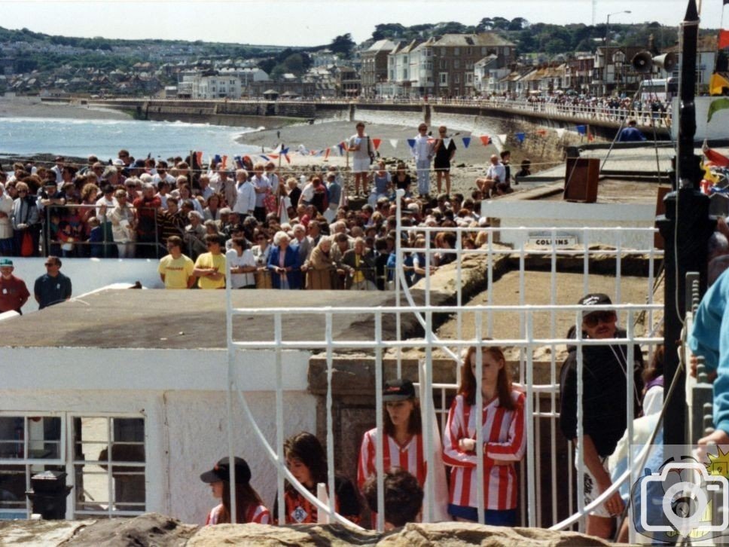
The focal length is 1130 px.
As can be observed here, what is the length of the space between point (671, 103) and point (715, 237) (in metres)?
10.1

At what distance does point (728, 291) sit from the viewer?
10.6 feet

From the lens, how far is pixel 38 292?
45.0 ft

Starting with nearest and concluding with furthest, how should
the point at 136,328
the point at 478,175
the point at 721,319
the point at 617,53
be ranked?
the point at 721,319, the point at 136,328, the point at 617,53, the point at 478,175

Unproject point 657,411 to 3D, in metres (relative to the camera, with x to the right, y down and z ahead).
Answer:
(1.37, 0.64, 5.29)

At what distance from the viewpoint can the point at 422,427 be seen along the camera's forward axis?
595cm

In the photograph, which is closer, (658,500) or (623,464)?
(658,500)

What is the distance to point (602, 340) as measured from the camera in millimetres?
5316

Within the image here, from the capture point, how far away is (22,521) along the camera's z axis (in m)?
3.80

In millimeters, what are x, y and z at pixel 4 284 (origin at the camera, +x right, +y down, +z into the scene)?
(-4593, 139, 14394)

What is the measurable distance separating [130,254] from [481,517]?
39.1 ft

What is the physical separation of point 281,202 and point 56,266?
5.44m

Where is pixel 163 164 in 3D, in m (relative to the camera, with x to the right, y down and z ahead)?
(-3.58, -1.94, 20.10)

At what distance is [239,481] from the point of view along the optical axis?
6.20 m

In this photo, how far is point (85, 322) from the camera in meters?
8.56

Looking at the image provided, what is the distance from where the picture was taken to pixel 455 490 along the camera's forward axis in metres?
5.87

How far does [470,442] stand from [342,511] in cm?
76

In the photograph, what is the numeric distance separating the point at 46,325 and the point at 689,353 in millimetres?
5861

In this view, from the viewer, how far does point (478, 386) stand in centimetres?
514

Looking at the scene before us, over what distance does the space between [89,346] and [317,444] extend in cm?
221

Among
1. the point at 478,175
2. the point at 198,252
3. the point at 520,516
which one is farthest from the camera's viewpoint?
the point at 478,175

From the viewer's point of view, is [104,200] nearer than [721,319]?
No

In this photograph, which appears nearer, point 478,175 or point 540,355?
point 540,355
